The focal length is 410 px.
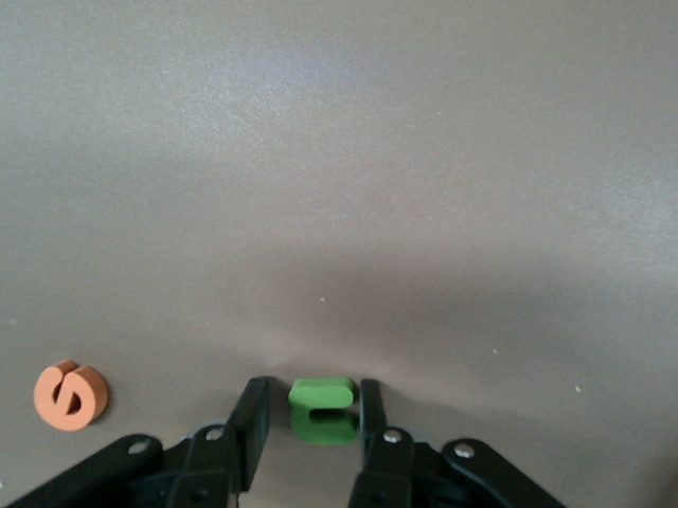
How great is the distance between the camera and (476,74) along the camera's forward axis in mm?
140

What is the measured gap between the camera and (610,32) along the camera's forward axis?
0.135 m

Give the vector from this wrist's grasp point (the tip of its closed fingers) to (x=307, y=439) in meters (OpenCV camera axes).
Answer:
(-0.002, 0.009, -0.011)

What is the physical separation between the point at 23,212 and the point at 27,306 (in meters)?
0.038

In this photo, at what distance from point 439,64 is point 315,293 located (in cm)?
9.2

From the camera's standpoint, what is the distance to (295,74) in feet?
0.474

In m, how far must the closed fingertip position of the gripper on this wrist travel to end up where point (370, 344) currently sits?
0.035

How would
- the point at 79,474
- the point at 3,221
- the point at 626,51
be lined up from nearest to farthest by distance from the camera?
the point at 79,474, the point at 626,51, the point at 3,221

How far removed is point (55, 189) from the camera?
0.513 ft

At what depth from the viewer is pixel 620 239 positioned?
0.142 meters

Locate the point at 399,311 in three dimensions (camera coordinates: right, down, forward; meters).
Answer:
(0.022, 0.021, 0.152)

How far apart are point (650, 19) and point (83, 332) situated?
0.234 metres

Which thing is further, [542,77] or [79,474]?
[542,77]

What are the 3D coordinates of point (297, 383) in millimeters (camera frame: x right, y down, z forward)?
(-17, 49, 155)

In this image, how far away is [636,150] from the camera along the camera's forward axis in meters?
0.138

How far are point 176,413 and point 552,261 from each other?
156 mm

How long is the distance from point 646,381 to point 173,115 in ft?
0.651

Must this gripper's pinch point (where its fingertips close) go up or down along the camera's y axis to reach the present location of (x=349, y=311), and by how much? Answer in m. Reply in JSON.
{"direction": "up", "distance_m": 0.039}

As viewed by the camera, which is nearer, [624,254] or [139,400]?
[624,254]

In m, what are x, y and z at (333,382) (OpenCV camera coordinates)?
(-0.003, 0.048, 0.154)

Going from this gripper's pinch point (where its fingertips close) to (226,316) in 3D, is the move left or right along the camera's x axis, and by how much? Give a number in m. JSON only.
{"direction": "left", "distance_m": 0.033}

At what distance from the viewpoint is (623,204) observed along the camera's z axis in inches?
5.55

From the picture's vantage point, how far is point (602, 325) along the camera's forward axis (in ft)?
0.481

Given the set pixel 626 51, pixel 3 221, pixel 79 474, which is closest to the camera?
pixel 79 474

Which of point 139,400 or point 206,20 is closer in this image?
point 206,20

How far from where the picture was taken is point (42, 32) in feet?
0.491

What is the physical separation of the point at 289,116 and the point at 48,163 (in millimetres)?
95
